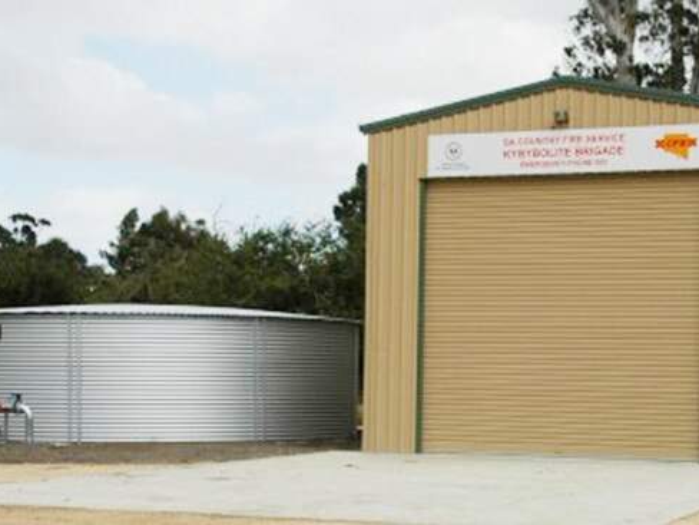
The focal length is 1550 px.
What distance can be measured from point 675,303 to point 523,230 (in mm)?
2675

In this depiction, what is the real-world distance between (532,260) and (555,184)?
4.14 feet

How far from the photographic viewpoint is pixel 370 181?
84.2 feet

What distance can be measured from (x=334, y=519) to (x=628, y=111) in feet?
36.3

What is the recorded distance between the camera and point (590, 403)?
24.3 metres

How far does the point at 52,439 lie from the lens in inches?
1070

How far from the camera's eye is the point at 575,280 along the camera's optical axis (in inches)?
967

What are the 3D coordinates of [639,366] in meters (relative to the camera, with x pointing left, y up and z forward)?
(-4.49, -1.61, 24.09)

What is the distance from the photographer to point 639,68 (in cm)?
4498

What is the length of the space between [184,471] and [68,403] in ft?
23.0

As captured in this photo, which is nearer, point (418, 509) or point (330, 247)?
point (418, 509)

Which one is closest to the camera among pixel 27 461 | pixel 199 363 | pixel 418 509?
pixel 418 509

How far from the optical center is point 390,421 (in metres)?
25.2

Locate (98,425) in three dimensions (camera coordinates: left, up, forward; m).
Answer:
(4.42, -2.86, 27.17)

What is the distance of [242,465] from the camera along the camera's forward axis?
21.9 meters

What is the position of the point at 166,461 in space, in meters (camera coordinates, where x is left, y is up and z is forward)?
(2.75, -2.99, 23.33)

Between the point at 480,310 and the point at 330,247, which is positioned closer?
the point at 480,310

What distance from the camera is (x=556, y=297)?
80.8ft

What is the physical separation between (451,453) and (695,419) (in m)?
3.89

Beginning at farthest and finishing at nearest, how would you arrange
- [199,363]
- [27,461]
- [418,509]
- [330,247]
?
[330,247]
[199,363]
[27,461]
[418,509]

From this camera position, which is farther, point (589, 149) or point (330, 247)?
point (330, 247)

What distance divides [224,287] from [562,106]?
2374cm

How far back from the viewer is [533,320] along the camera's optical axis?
24.7 m
